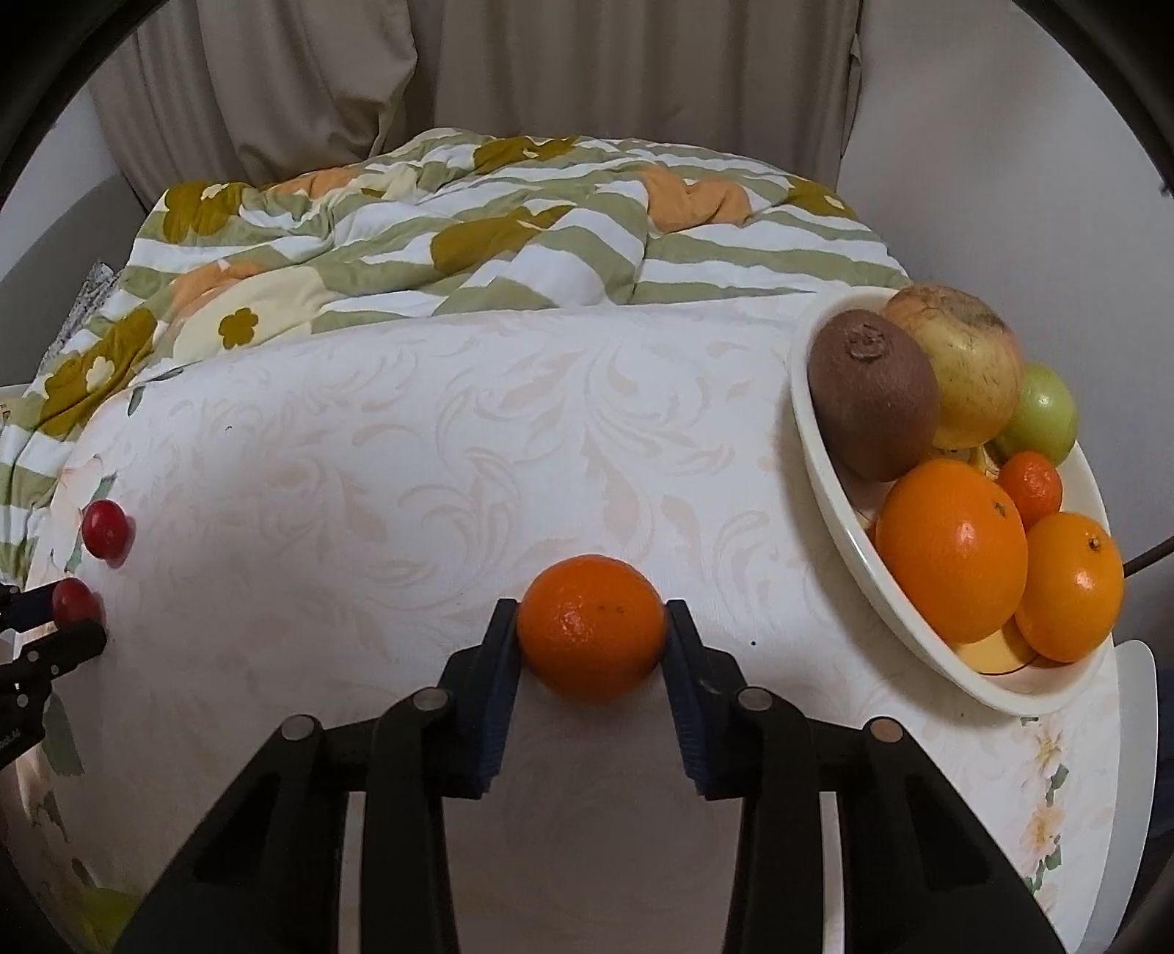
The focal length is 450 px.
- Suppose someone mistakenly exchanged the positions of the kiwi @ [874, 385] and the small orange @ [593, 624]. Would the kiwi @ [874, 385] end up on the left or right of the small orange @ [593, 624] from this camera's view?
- Left.
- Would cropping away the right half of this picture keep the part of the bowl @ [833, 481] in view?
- No.
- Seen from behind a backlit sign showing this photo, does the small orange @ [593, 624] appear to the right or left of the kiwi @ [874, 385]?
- Right.
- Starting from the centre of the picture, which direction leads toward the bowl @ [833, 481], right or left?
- Right.
